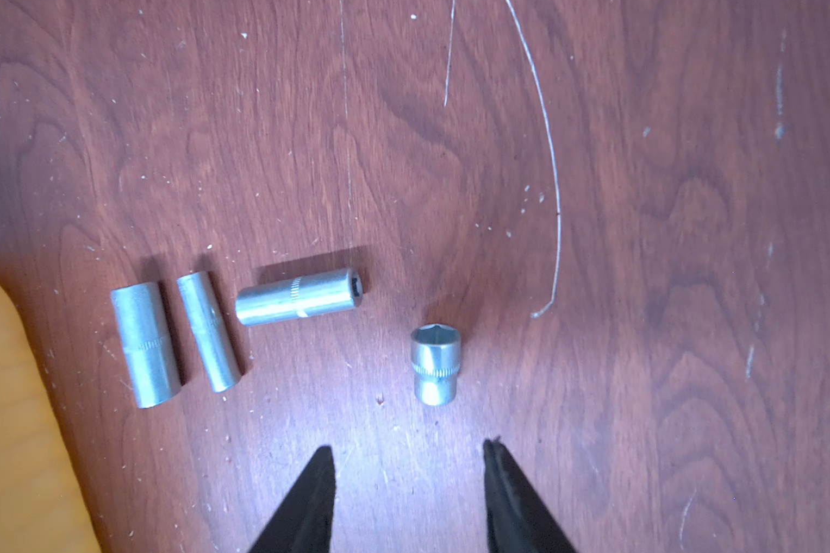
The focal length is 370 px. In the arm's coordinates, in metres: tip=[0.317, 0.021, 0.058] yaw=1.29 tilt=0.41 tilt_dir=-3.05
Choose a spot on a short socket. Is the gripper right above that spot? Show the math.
Short socket: at (435, 372)
Going straight down, the gripper lands at: (435, 407)
Offset right in the picture ≈ -0.001 m
Offset up in the picture ≈ 0.013 m
Picture right, in the arm's axes = (cos(yaw), sin(yaw)) = (cos(1.29), sin(1.29)) = (0.277, 0.961)
Picture up, in the arm's axes = (-sin(yaw), cos(yaw)) = (-0.961, 0.277)
Move = offset right · picture right + offset up · picture up = -0.001 · (0.277, 0.961) + 0.013 · (-0.961, 0.277) = (-0.013, 0.003) m
Goal = tip + move = (0.317, 0.021) + (-0.013, 0.003) = (0.304, 0.024) m
Distance to move = √((-0.013)² + 0.003²) = 0.013 m
Lined up (within 0.02 m)? 0.013 < 0.02, so yes
